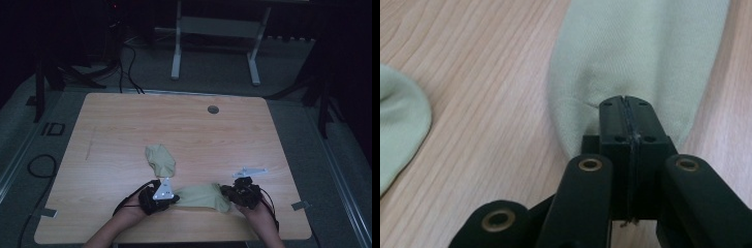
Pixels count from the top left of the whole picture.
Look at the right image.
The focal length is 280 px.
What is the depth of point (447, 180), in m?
0.111
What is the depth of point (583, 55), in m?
0.113
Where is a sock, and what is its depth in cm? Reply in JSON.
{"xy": [646, 41], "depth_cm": 11.9}
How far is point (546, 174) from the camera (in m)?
0.109
